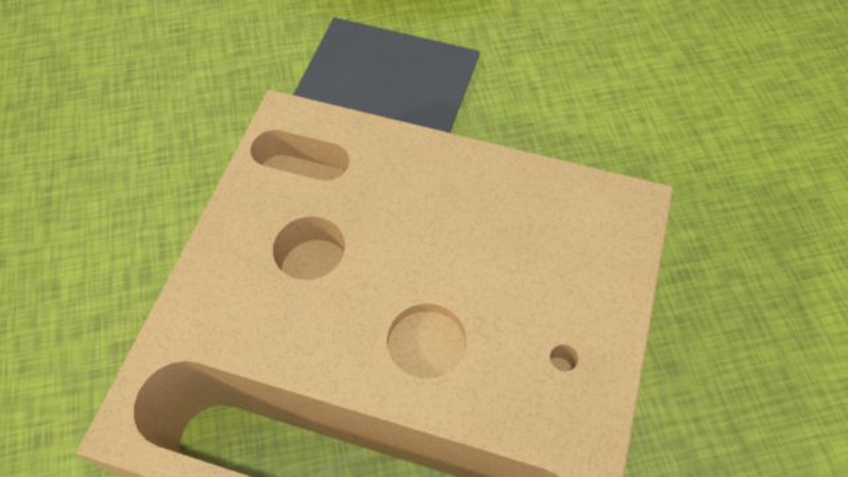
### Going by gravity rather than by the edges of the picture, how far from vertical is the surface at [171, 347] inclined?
90 degrees

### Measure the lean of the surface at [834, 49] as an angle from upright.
90 degrees

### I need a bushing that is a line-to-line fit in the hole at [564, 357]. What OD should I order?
0.011 meters

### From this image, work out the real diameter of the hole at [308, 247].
0.030 meters

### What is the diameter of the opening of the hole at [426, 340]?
0.031 meters

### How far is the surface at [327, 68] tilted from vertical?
90 degrees

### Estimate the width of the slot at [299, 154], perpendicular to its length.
0.021 meters

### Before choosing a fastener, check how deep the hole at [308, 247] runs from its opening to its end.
0.021 meters

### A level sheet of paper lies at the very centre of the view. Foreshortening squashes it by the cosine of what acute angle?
29 degrees

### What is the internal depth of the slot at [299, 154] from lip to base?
0.020 meters

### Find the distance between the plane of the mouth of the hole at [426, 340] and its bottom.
0.008 meters

